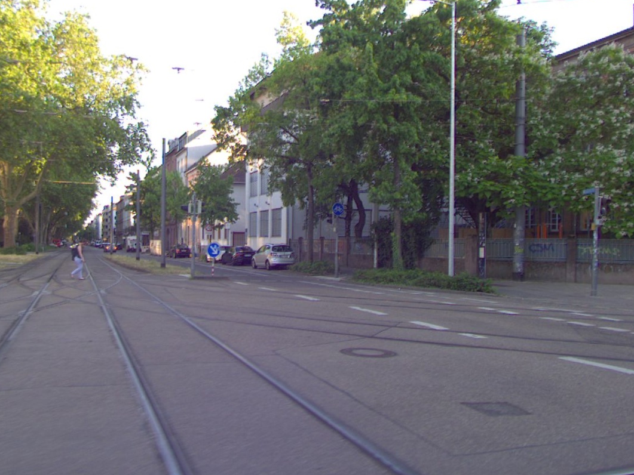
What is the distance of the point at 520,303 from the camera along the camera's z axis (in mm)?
16834

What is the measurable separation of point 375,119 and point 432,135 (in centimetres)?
903

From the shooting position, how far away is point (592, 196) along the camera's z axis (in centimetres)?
2429

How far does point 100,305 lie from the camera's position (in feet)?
44.4

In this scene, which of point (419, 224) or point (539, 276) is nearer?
point (539, 276)

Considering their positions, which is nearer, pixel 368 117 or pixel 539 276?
pixel 368 117

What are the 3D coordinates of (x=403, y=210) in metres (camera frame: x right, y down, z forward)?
(3.40, -1.08, 25.12)

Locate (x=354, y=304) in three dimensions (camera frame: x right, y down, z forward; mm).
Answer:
(872, 1572, 14906)

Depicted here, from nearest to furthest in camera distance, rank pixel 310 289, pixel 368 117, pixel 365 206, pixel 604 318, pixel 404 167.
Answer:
pixel 604 318 < pixel 310 289 < pixel 368 117 < pixel 404 167 < pixel 365 206

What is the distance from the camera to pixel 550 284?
23897 millimetres

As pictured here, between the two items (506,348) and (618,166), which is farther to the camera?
(618,166)

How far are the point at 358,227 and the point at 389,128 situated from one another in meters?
16.7

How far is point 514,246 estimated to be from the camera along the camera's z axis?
88.5 feet

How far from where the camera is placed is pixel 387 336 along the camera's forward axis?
398 inches

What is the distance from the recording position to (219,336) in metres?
9.38

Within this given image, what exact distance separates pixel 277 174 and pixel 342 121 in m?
19.1

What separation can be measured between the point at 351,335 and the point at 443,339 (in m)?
1.43

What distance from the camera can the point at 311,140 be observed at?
100 feet

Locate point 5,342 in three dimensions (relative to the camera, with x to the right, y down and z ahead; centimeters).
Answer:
(-466, 153, 828)

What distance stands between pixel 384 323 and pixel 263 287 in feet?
30.4

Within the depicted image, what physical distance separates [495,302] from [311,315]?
6721mm

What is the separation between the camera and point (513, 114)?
88.3 ft

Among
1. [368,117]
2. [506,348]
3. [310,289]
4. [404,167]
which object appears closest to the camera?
[506,348]
